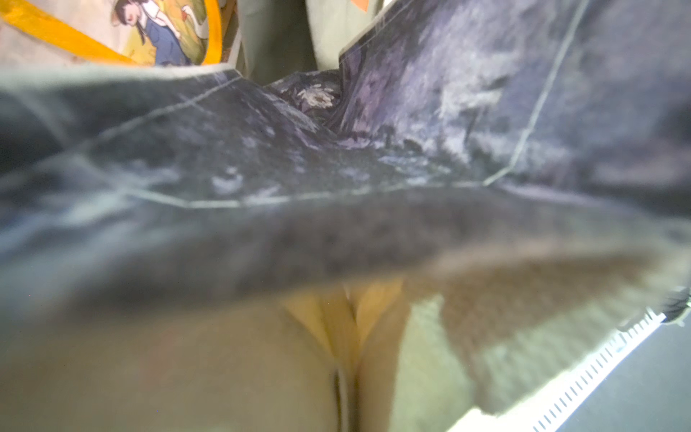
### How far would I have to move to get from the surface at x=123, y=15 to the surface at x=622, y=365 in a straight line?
Roughly 29.2 inches

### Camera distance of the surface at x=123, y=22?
Roughly 8.9 inches

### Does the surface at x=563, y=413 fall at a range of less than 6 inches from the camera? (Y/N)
N

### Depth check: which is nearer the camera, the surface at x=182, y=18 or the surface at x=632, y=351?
The surface at x=182, y=18

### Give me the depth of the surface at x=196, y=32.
Roughly 11.9 inches

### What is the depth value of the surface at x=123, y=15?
Roughly 8.9 inches

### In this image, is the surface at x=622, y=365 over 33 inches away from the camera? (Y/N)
N

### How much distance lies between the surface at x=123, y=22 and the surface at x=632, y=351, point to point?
Roughly 29.3 inches

